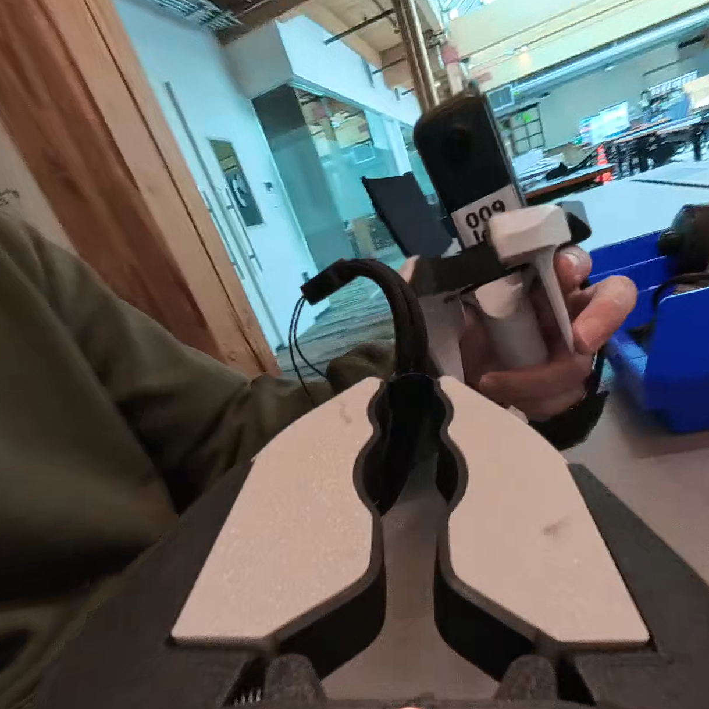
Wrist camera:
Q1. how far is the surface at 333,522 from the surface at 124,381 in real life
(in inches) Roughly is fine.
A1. 14in

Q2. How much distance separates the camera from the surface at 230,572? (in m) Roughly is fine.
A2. 0.07m

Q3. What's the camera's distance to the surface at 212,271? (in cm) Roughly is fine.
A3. 93cm

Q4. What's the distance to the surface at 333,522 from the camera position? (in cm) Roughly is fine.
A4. 8cm

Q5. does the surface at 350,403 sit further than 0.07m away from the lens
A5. yep

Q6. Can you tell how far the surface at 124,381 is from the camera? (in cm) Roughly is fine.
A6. 39cm

